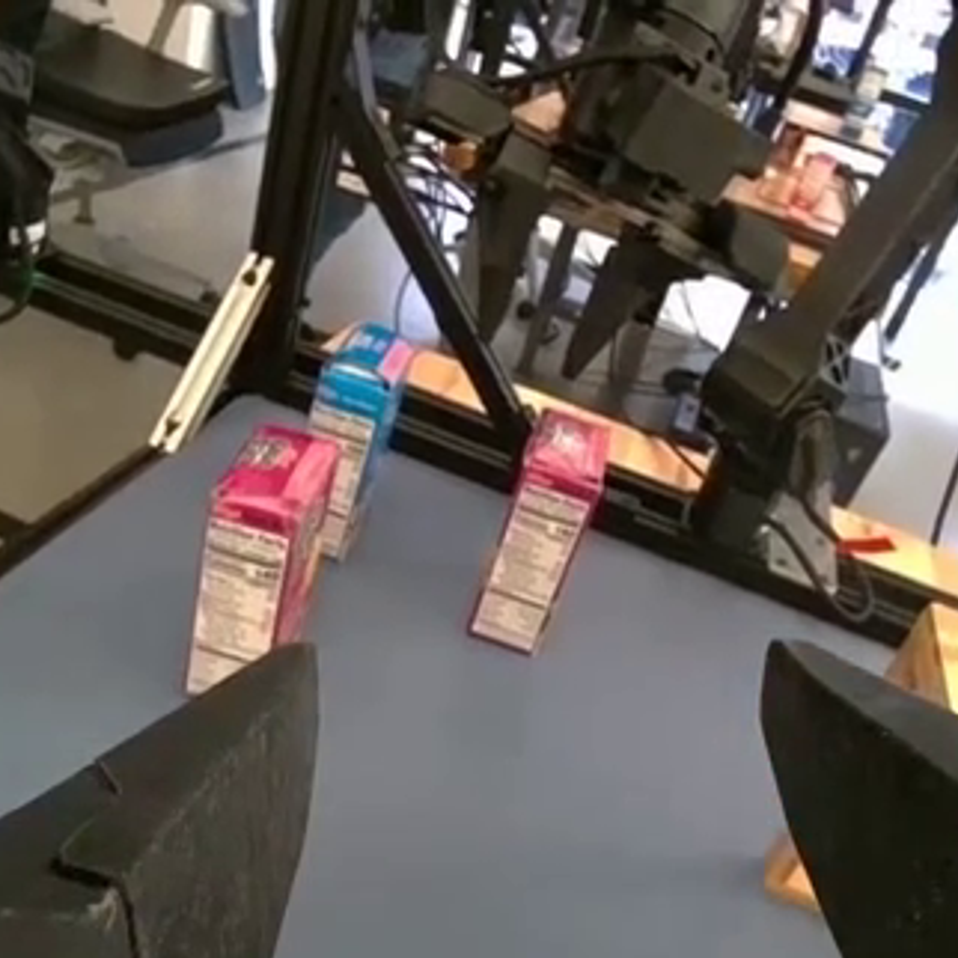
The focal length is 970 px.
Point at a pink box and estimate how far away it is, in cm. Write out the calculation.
Location: (569, 450)
Edge pixels: (507, 643), (581, 421)
Apparent size = sqrt((581 - 507)**2 + (643 - 421)**2) = 234 px
Actual size ~ 13.3 cm
Distance = focal length * actual size / apparent size = 970 * 13.3 / 234 = 55.1 cm
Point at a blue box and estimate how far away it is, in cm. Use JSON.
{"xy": [364, 376], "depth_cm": 52.3}
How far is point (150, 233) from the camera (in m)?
2.827
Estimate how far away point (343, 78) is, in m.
0.598
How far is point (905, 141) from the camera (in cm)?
58.0
